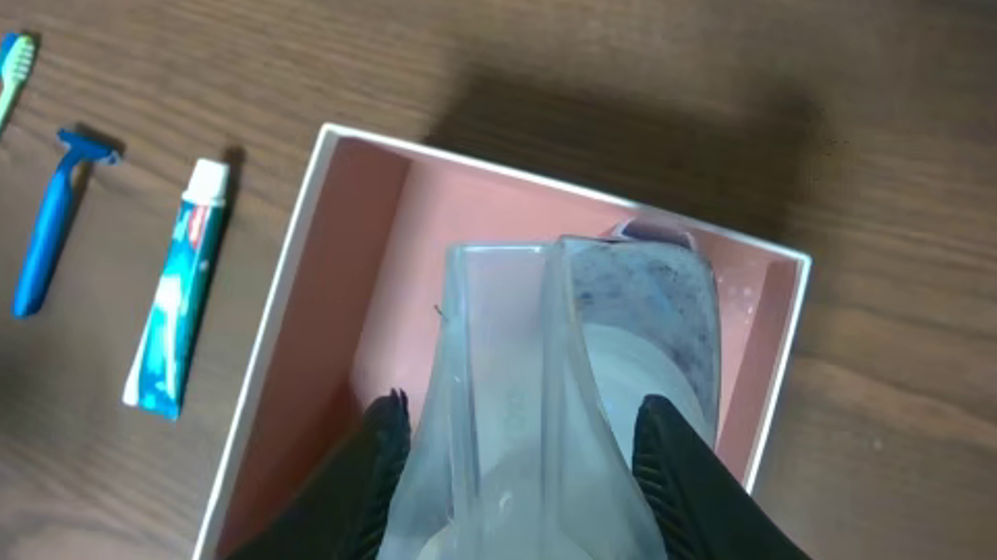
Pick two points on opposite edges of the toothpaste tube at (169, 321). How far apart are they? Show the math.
Physical span ≈ 14.4 cm
Edge pixels: (149, 411), (206, 160)
Span in pixels = √((206 − 149)² + (411 − 160)²) = 257 px
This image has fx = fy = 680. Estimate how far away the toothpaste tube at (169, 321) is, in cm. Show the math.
Depth = focal length × physical span / span in pixels = 680 × 14.4 / 257 = 38.1 cm
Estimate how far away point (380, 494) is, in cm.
7.8
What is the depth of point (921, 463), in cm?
29.0
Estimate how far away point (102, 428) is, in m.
0.385
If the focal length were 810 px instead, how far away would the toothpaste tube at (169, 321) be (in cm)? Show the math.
Depth = focal length × physical span / span in pixels = 810 × 14.4 / 257 = 45.4 cm
